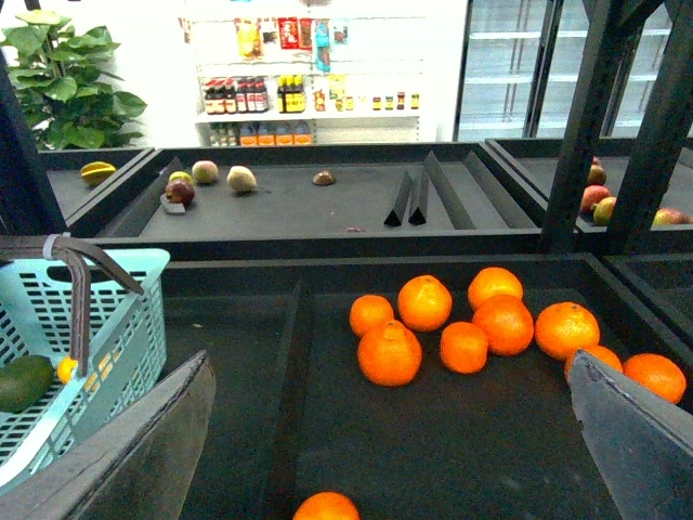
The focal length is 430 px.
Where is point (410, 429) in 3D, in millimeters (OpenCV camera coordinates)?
(87, 224, 587)

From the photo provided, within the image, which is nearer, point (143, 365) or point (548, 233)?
point (143, 365)

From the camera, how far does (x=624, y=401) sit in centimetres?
8.1

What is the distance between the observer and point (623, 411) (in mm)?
81

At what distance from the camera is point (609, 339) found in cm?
72.2

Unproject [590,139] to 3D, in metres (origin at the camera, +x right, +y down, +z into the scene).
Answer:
(0.437, -0.226, 0.767)

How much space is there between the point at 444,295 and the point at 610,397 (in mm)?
666

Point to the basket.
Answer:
[120,313]

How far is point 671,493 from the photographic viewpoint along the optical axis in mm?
72

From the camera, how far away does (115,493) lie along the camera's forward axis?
66 mm

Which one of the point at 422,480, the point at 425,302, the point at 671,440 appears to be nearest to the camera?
the point at 671,440

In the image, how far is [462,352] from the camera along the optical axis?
0.640 meters

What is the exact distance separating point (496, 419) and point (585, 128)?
0.536 m

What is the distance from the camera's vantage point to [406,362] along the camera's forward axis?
24.51 inches

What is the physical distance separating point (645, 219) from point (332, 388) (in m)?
0.666

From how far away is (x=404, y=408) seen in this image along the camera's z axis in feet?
2.015

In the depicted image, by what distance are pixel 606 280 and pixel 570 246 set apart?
130 millimetres

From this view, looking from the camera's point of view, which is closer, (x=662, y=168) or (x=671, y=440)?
(x=671, y=440)
